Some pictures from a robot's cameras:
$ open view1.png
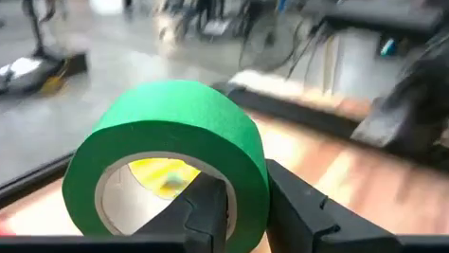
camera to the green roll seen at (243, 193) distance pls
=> About 8.7 cm.
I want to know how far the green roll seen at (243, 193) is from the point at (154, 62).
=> About 376.5 cm.
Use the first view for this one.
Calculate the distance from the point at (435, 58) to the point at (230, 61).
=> About 340.8 cm.
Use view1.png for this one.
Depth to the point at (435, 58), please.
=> About 37.5 cm.
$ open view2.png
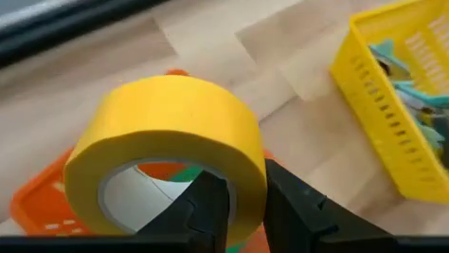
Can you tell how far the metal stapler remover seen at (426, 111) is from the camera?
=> About 25.5 cm.
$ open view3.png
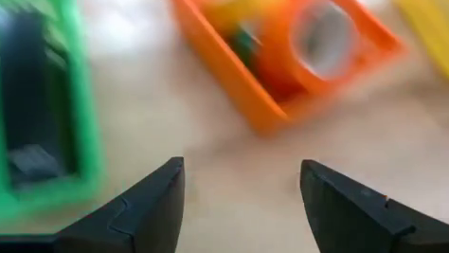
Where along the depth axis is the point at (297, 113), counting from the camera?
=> About 17.7 cm.
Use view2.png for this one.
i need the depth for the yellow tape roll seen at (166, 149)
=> About 8.1 cm.
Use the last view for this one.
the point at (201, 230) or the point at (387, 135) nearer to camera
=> The point at (201, 230).
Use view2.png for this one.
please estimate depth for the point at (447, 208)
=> About 25.9 cm.
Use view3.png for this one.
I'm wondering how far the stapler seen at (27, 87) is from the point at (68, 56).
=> About 3.4 cm.
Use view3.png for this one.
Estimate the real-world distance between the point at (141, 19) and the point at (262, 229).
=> About 20.1 cm.
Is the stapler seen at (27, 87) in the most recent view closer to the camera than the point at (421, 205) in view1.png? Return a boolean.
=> True
